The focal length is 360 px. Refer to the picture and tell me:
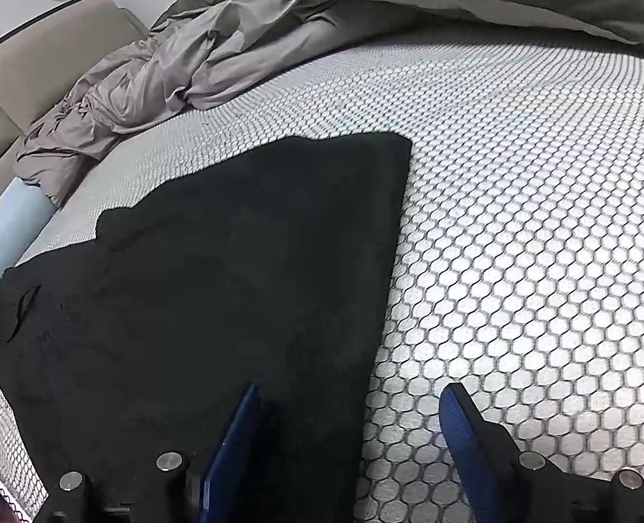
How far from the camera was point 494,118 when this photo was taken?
265 millimetres

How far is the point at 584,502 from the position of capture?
5.0 centimetres

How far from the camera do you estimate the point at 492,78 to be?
1.036 feet

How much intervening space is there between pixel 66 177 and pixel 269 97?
0.631 meters

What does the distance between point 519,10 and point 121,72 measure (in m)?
0.922

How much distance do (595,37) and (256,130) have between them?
503mm

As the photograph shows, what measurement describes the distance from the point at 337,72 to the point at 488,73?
0.771 ft

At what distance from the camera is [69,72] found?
118.4 cm

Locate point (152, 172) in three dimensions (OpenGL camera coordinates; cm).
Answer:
(-27.1, 14.6, -51.9)

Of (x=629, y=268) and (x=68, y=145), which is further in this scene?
(x=68, y=145)

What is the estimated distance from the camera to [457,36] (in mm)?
438

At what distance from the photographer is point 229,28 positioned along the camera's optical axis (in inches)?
22.49

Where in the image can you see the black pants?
(228, 273)

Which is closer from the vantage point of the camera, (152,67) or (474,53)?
(474,53)

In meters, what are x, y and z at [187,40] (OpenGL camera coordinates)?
(-0.282, 0.462, -0.604)

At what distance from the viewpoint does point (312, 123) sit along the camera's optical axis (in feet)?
1.257

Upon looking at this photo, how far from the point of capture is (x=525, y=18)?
0.333 metres

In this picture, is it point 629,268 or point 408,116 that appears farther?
point 408,116

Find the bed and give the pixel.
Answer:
(596,250)
